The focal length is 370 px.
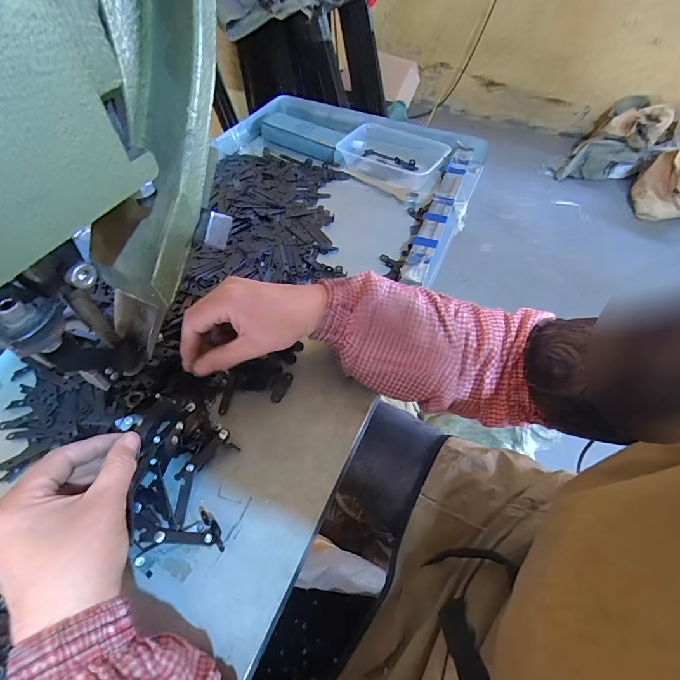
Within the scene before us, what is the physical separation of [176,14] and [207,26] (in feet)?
0.045

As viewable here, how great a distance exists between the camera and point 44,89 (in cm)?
12.5

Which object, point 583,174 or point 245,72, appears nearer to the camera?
point 245,72

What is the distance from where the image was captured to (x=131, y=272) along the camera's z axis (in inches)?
8.61

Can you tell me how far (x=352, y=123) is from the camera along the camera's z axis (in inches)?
26.83

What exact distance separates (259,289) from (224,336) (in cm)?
7.8

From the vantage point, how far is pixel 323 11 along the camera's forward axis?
4.050ft

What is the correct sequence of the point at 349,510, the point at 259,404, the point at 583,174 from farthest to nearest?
the point at 583,174, the point at 349,510, the point at 259,404

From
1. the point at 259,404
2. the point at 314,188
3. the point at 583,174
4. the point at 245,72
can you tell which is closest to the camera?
the point at 259,404

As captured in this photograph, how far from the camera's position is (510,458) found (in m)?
0.517

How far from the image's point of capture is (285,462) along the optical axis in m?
0.324

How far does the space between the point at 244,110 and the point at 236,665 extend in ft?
5.923

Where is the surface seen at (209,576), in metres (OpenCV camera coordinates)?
(-0.098, 0.177, 0.276)

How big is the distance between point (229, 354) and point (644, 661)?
316 mm

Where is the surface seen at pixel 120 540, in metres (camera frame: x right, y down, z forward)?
(-0.136, 0.124, 0.228)

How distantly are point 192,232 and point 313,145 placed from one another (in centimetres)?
48.5

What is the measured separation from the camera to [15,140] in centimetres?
12.3

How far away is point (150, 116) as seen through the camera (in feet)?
0.617

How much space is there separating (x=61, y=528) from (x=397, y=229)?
471mm

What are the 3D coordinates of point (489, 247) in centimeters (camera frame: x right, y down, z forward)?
(69.6, -43.3, 171.8)

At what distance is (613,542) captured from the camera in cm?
20.9

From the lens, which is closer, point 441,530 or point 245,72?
point 441,530

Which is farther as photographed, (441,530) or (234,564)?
(441,530)
